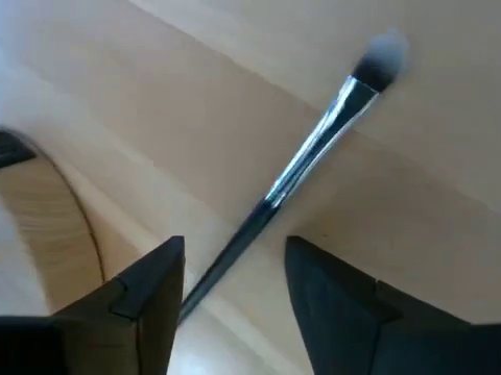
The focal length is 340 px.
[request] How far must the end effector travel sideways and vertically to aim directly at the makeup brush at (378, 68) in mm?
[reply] 29 mm to the right, 56 mm up.
